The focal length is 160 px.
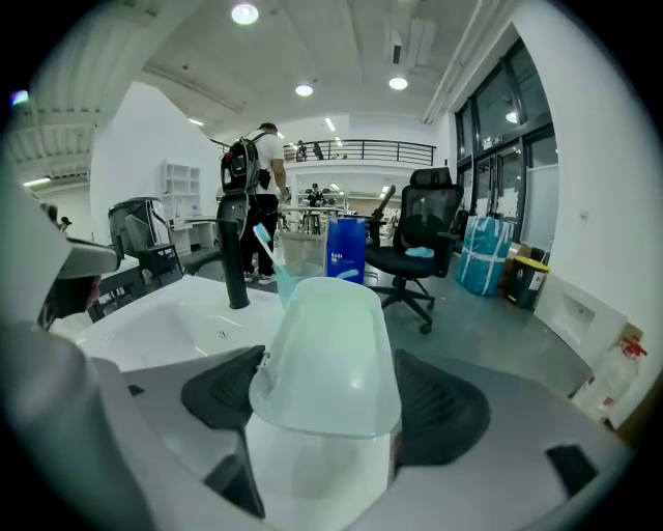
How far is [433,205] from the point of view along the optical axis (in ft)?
3.294

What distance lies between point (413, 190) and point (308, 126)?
613.1 cm

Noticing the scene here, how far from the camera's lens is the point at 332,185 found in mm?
5663

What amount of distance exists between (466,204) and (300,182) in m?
5.525

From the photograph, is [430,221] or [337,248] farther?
[430,221]

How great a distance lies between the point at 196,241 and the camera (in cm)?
283.2

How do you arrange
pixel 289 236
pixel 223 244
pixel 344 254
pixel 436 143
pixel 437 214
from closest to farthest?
1. pixel 344 254
2. pixel 223 244
3. pixel 437 214
4. pixel 289 236
5. pixel 436 143

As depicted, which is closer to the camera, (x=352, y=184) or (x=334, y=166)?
(x=334, y=166)

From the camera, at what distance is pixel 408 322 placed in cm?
102.6

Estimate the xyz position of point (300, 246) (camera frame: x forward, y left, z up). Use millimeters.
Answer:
(1894, 391, 306)

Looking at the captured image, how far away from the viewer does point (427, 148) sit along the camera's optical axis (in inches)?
158.35

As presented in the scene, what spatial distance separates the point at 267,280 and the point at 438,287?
186.3 cm

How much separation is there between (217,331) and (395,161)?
231.42 inches

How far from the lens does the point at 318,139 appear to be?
488.3cm

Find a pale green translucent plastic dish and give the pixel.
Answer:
(326, 347)

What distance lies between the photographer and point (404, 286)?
1.092 meters

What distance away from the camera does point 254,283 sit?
1.492 meters

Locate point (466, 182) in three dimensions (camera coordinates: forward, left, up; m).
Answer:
(3.079, -3.570, 2.376)
